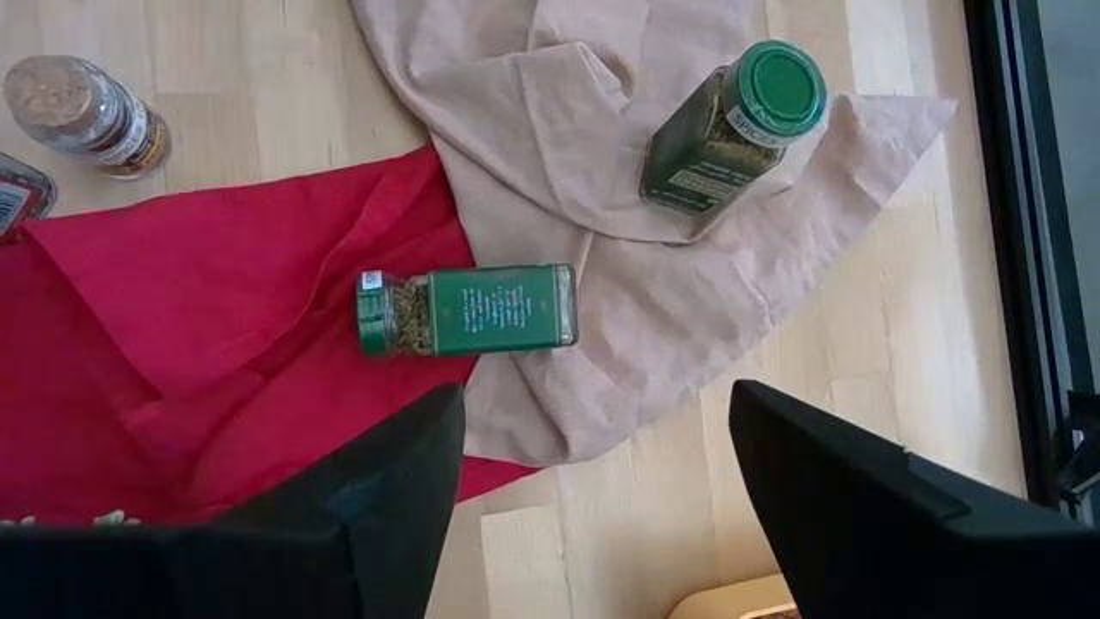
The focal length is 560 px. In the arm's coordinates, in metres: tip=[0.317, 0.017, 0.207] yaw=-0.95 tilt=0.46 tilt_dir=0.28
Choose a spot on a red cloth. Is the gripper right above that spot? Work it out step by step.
Red cloth: pixel (208, 344)
Where the gripper would land: (506, 370)
Offset right in the picture ≈ -0.143 m
Offset up in the picture ≈ 0.013 m
Picture right, in the arm's axes = (cos(yaw), sin(yaw)) = (cos(-0.95), sin(-0.95)) = (0.582, -0.813)
Picture up, in the arm's axes = (-sin(yaw), cos(yaw)) = (0.813, 0.582)
Move = offset right × picture right + offset up × picture up = -0.143 × (0.582, -0.813) + 0.013 × (0.813, 0.582) = (-0.073, 0.124) m
Goal = tip + move = (0.317, 0.017) + (-0.073, 0.124) = (0.244, 0.141) m
Length of the move = √((-0.073)² + 0.124²) = 0.144 m
Lined up (within 0.02 m)? 0.144 ≥ 0.02, so no
